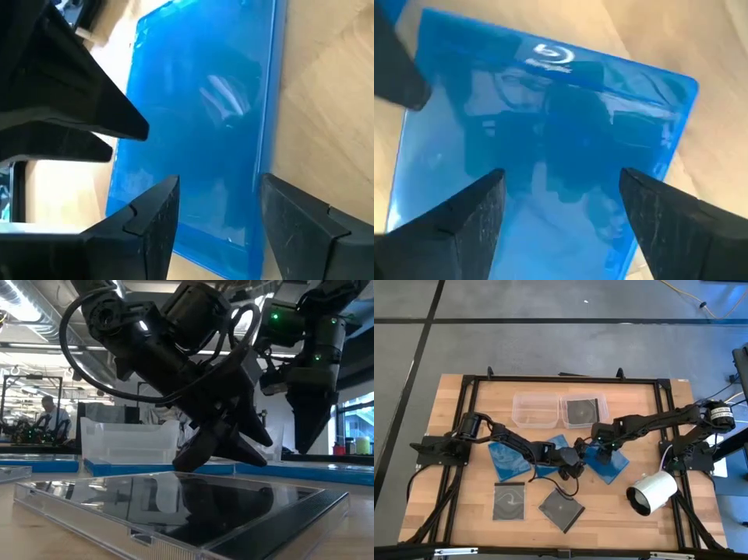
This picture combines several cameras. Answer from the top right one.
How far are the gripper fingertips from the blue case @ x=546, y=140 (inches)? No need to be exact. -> 1 inch
